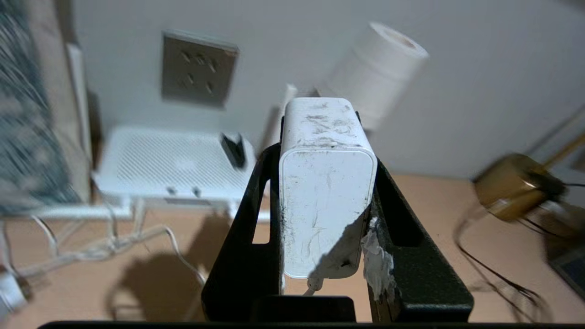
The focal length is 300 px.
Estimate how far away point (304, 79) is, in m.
0.416
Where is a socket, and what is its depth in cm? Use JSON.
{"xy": [199, 69], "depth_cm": 36.8}
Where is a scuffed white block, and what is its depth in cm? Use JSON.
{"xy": [327, 182], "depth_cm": 9.4}
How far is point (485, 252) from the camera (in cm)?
54.7
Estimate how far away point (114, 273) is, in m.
0.349
